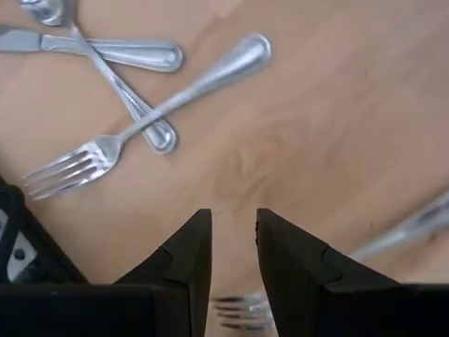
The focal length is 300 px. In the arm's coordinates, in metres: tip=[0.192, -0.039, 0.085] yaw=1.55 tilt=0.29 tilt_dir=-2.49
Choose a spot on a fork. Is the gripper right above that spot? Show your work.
Fork: at (146, 118)
Where the gripper would land: (244, 181)
Offset right in the picture: about -0.070 m
Offset up in the picture: about 0.044 m
Picture right, in the arm's axes = (cos(yaw), sin(yaw)) = (cos(1.55), sin(1.55)) = (0.021, 1.000)
Picture up, in the arm's axes = (-sin(yaw), cos(yaw)) = (-1.000, 0.021)
Move = offset right * picture right + offset up * picture up = -0.070 * (0.021, 1.000) + 0.044 * (-1.000, 0.021) = (-0.045, -0.069) m
Target = tip + move = (0.192, -0.039) + (-0.045, -0.069) = (0.147, -0.108) m
Distance to move = sqrt((-0.045)^2 + (-0.069)^2) = 0.082 m
Lined up (within 0.02 m)? 0.082 >= 0.02, so no
